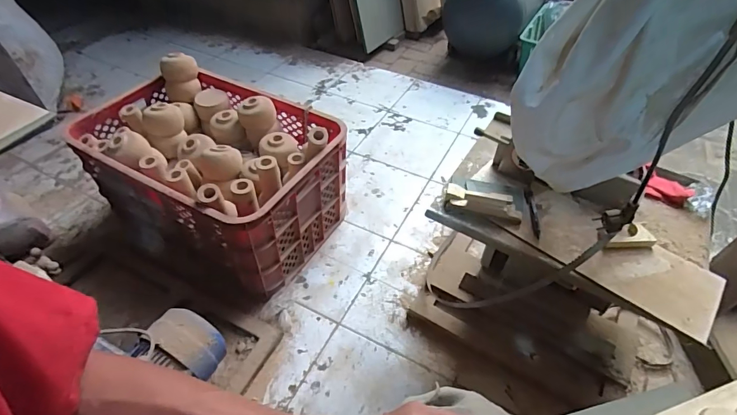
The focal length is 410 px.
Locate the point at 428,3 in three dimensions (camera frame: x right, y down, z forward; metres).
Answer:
(0.313, -1.074, 2.151)

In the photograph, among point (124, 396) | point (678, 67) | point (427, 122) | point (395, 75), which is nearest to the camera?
point (124, 396)

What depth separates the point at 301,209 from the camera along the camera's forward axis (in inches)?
39.13

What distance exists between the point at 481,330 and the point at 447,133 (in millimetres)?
805

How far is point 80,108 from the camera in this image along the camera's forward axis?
1.685 m

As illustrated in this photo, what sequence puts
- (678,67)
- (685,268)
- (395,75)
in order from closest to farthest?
(678,67) → (685,268) → (395,75)

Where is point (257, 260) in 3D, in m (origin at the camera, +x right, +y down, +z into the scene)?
(-0.249, 0.119, 0.920)

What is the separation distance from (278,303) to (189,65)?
2.445ft

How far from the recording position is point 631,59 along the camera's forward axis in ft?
1.694

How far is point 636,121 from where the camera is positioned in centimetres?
54.8

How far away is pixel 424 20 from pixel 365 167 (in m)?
1.151

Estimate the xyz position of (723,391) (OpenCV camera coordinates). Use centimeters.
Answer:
(33.2, 17.2, 38.3)

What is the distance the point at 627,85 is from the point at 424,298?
25.37 inches

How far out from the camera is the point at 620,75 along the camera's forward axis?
0.530m

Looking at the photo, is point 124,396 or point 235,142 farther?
point 235,142

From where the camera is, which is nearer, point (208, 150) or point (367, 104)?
point (208, 150)

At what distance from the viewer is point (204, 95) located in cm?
121.6

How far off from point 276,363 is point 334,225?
0.429 metres

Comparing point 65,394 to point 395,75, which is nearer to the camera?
point 65,394

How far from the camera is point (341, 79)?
1.828 meters

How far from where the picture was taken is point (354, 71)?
1873mm

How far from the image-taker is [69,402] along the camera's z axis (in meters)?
0.296

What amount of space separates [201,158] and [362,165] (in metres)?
0.570
